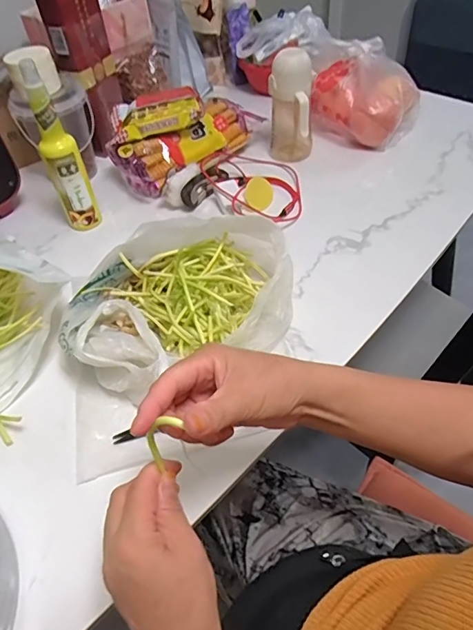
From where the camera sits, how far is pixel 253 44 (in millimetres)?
940

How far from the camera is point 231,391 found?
30.5 centimetres

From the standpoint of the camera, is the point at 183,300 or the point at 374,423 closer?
the point at 374,423

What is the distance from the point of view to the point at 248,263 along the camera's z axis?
60.7cm

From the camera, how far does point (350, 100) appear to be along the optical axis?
2.599ft

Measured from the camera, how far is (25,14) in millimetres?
830

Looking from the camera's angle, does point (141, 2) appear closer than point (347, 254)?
No

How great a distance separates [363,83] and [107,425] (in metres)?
0.70

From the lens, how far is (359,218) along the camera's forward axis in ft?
2.84

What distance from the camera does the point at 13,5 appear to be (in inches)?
32.88

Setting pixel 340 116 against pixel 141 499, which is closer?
pixel 141 499

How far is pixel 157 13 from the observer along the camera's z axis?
915 millimetres

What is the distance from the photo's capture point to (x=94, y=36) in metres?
0.79

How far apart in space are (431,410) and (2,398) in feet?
1.47

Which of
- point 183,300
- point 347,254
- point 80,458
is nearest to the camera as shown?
point 80,458

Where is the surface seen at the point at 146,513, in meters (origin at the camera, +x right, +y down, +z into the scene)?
(-0.058, 0.129, 0.297)

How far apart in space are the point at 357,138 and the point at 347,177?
0.07m

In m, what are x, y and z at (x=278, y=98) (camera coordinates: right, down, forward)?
(0.069, -0.359, 0.762)

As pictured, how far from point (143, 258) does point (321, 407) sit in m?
0.33

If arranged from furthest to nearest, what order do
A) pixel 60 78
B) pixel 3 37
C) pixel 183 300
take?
pixel 3 37 > pixel 60 78 > pixel 183 300

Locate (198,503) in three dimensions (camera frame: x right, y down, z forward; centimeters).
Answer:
(-3.6, 18.0, 43.7)

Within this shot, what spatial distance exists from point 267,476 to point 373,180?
1.828 feet

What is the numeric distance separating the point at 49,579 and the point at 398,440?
1.037ft
